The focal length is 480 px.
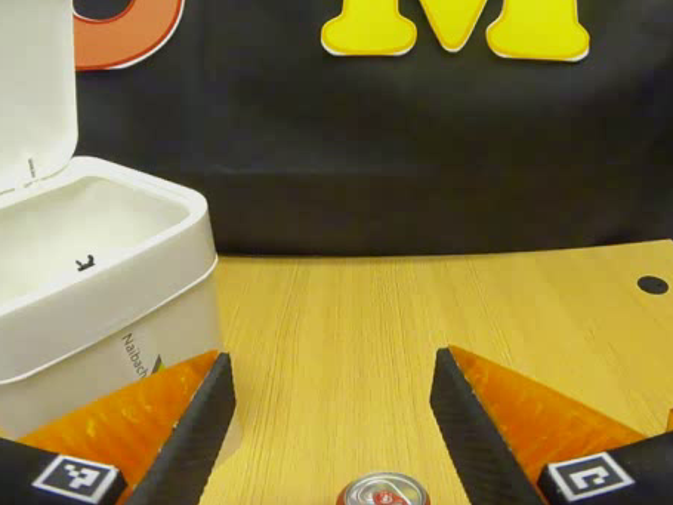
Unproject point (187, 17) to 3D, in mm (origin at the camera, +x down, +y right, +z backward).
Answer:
(-311, -184, -479)

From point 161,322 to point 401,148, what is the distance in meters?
0.402

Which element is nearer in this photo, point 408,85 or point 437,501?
point 437,501

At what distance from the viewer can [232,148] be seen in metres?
0.572

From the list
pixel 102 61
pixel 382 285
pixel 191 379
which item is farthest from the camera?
pixel 382 285

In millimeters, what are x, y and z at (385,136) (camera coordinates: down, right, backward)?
(-159, 60, -560)

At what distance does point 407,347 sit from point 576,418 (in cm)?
46.0

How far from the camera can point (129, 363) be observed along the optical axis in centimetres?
26.0

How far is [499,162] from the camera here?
586mm

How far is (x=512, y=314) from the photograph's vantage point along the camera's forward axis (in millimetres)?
589

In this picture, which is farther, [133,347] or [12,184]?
[12,184]

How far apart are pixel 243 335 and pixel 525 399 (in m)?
0.495

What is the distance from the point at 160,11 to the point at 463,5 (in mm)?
367

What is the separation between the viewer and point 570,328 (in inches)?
21.61

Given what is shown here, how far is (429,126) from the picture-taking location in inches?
21.64

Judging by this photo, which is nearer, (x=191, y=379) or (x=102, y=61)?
(x=191, y=379)

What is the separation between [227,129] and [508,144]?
360mm

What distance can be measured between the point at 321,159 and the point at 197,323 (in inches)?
13.31

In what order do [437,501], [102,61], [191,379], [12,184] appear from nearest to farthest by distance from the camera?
1. [191,379]
2. [12,184]
3. [437,501]
4. [102,61]

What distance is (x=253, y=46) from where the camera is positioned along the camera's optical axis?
19.59 inches

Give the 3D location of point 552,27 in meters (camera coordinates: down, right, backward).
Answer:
(-0.297, 0.266, -0.468)

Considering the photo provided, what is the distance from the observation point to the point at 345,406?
1.564 feet

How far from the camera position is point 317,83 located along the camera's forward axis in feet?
1.705
